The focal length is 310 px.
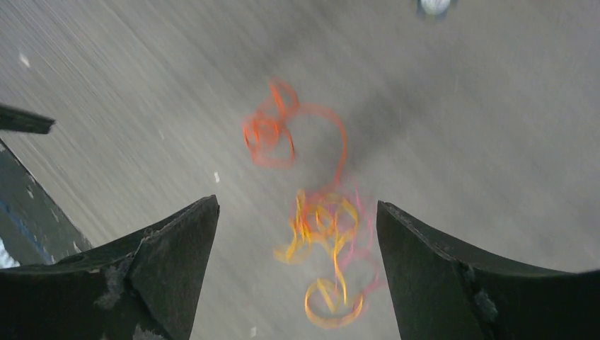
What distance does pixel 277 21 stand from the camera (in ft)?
1.008

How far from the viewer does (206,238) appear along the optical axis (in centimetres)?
13.3

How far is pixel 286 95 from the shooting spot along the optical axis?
31.5 cm

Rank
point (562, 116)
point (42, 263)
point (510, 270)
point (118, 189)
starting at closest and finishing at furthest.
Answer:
point (510, 270) < point (562, 116) < point (118, 189) < point (42, 263)

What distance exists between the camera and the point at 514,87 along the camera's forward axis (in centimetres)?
27.7

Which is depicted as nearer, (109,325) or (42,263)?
(109,325)

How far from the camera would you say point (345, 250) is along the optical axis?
325mm

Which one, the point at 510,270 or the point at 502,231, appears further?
the point at 502,231

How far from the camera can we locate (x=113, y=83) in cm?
34.8

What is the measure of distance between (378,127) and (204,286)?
268 millimetres

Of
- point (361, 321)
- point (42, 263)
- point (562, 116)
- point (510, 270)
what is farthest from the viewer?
point (42, 263)

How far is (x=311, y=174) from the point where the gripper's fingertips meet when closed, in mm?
173

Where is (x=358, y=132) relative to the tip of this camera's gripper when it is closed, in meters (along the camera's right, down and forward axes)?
(0.060, -0.055, 0.158)

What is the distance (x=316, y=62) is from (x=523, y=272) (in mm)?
277

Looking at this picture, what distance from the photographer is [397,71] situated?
293 mm

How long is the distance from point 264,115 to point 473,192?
0.728 ft

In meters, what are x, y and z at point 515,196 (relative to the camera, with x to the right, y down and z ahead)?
(0.204, 0.024, 0.289)

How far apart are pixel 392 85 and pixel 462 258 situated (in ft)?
0.809

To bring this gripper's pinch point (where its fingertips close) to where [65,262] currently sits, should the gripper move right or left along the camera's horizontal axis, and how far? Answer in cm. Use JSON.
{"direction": "left", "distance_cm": 5.8}

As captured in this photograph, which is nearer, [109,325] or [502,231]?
[109,325]

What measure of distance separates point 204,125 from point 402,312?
0.934 feet

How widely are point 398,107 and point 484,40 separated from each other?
3.73 inches

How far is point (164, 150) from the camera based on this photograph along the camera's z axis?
0.348 m

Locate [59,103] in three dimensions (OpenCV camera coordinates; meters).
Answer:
(-0.292, -0.081, 0.364)

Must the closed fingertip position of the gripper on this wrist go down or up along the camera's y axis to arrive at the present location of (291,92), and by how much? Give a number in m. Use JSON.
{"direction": "up", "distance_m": 0.097}

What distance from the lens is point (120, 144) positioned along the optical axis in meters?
0.357

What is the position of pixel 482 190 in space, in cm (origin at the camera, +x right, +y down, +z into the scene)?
(17.5, 1.9, 29.4)
